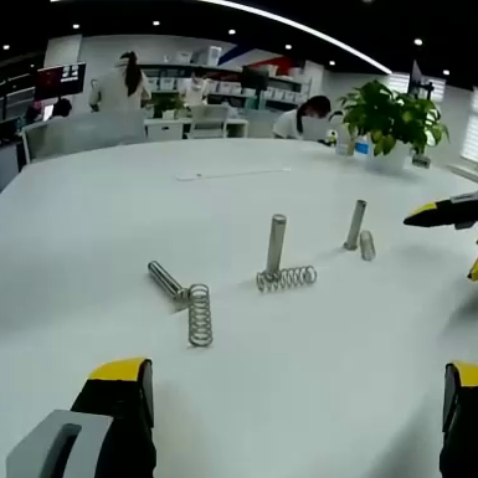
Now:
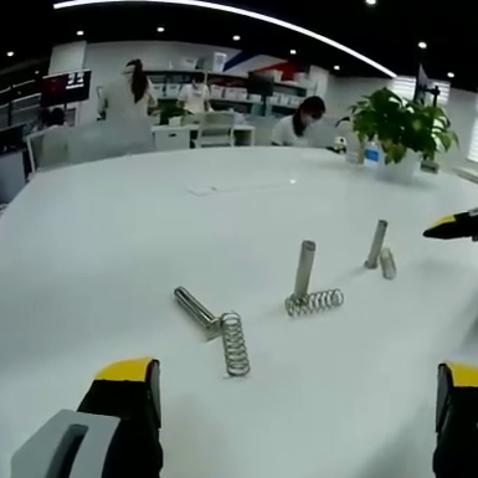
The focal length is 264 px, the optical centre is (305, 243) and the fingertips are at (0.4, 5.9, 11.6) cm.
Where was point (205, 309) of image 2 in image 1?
[175, 282]
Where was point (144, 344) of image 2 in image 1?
[115, 317]
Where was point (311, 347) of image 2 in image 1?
[279, 320]
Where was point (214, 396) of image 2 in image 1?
[177, 367]
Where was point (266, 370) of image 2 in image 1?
[231, 342]
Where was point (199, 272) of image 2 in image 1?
[175, 249]
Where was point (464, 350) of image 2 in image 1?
[448, 335]
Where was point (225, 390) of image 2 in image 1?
[188, 360]
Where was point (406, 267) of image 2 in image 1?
[387, 251]
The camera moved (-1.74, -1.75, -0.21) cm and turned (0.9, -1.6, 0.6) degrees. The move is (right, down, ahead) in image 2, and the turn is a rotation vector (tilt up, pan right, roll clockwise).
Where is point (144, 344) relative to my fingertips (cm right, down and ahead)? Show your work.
Same point in image 1: (115, 317)
Lens distortion: too large to triangulate
Depth ≈ 15.7 cm
Right of the camera ≈ -11.8 cm
Down from the camera ≈ 7.4 cm
From the fingertips = (right, down, depth) − fingertips = (-11.8, 7.4, 15.7) − (0.4, 5.9, 11.6) = (-12.2, 1.5, 4.1) cm
Between the fingers? no
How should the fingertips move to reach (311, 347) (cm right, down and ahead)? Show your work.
Same point in image 1: (279, 320)
Lens distortion: small
Corrected for the turn = (279, 320) rotated by (-0.9, 1.6, -0.6) degrees = (287, 325)
Disparity in x = 287 − 311 = -24 px
Pixels from centre = 287 − 305 = -18 px
Depth = (focal length × move right − pixels from centre × move ahead) / disparity = (264 × (-1.74) − (-18) × (-0.21)) / (-24) = (-459.36 − 3.78) / (-24) = -463.14 / (-24) = 19.3 cm
Right of the camera ≈ 0.4 cm
Down from the camera ≈ 8.0 cm
From the fingertips = (right, down, depth) − fingertips = (0.4, 8.0, 19.3) − (0.4, 5.9, 11.6) = (0.0, 2.1, 7.7) cm
Between the fingers? no
